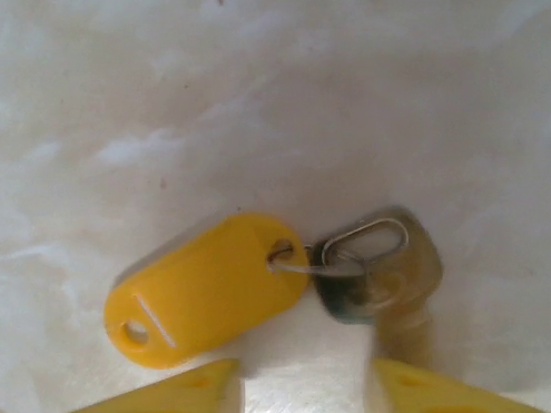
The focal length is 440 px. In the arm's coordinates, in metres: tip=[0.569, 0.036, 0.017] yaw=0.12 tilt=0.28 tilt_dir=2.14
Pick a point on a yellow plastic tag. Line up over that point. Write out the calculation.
Yellow plastic tag: pixel (208, 288)
Going straight down, the gripper lands at: (306, 374)
Error right in the picture ≈ -0.020 m
Error up in the picture ≈ 0.020 m
Picture right, in the arm's axes = (cos(yaw), sin(yaw)) = (cos(0.12), sin(0.12)) = (0.993, 0.120)
Picture up, in the arm's axes = (-sin(yaw), cos(yaw)) = (-0.120, 0.993)
Move = error right × picture right + error up × picture up = -0.020 × (0.993, 0.120) + 0.020 × (-0.120, 0.993) = (-0.022, 0.017) m
New position = tip + move = (0.569, 0.036) + (-0.022, 0.017) = (0.547, 0.053) m
Distance to move = √((-0.022)² + 0.017²) = 0.028 m
Lined up before moving (within 0.02 m)? 0.028 ≥ 0.02, so no
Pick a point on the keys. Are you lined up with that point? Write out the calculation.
Keys: pixel (374, 271)
Going straight down, the gripper lands at: (306, 374)
Error right in the picture ≈ 0.014 m
Error up in the picture ≈ 0.024 m
Picture right, in the arm's axes = (cos(yaw), sin(yaw)) = (cos(0.12), sin(0.12)) = (0.993, 0.120)
Picture up, in the arm's axes = (-sin(yaw), cos(yaw)) = (-0.120, 0.993)
Move = error right × picture right + error up × picture up = 0.014 × (0.993, 0.120) + 0.024 × (-0.120, 0.993) = (0.011, 0.026) m
New position = tip + move = (0.569, 0.036) + (0.011, 0.026) = (0.580, 0.062) m
Distance to move = √(0.011² + 0.026²) = 0.028 m
Lined up (within 0.02 m)? 0.028 ≥ 0.02, so no
